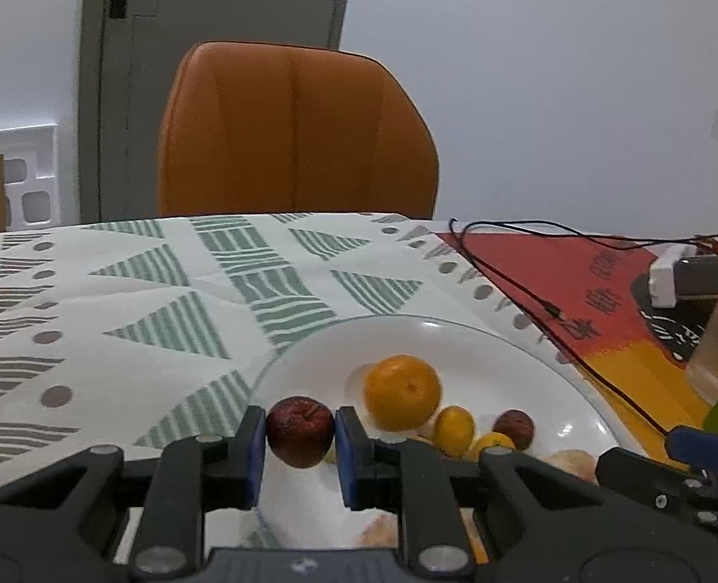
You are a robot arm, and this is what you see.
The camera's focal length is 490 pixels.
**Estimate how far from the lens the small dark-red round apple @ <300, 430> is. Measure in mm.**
That's 130 mm.

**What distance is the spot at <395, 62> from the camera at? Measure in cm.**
Its depth is about 134 cm.

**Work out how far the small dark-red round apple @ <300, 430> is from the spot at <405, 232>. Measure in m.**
Roughly 0.39 m.

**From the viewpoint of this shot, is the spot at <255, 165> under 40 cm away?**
No.

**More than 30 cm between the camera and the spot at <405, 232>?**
Yes.

